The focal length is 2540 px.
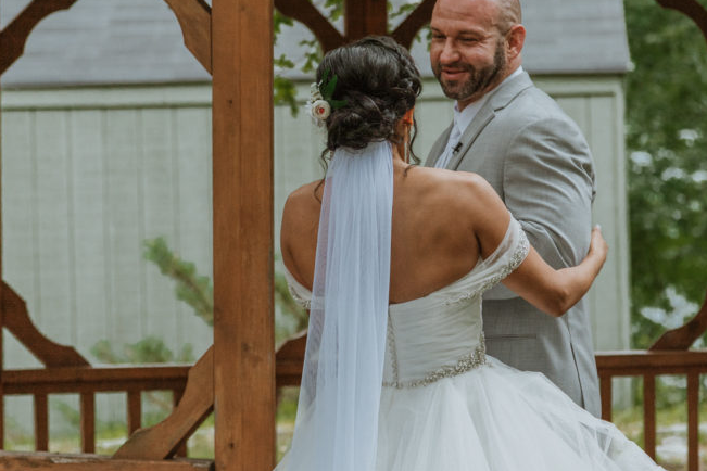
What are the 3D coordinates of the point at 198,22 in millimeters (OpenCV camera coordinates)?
(-459, -630, 7496)

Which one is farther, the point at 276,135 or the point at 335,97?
the point at 276,135

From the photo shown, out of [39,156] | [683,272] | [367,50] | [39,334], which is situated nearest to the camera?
[367,50]

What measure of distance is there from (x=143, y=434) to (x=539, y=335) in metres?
1.31

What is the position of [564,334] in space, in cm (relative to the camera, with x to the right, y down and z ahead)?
(61, 29, 733)

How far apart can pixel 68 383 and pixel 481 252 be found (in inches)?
215

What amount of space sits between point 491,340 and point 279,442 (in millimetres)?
12841

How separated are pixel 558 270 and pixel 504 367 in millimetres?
356

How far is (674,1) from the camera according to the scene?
1202cm

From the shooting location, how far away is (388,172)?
6.32 meters

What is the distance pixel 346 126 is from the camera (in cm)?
628

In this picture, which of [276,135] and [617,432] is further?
[276,135]

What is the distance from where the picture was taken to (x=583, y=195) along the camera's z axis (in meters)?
7.22

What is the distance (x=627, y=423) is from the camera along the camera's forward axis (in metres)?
21.2

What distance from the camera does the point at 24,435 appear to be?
22.2m

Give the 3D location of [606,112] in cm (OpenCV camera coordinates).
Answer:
(218, -106, 2183)

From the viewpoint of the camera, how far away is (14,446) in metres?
21.6

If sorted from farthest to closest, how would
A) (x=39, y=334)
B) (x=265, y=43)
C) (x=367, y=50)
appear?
(x=39, y=334) → (x=265, y=43) → (x=367, y=50)

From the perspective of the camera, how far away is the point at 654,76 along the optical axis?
2963 centimetres

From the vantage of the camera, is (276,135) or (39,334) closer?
(39,334)

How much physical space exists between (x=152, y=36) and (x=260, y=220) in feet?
53.9

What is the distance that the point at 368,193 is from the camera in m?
6.26

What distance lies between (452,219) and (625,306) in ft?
51.8
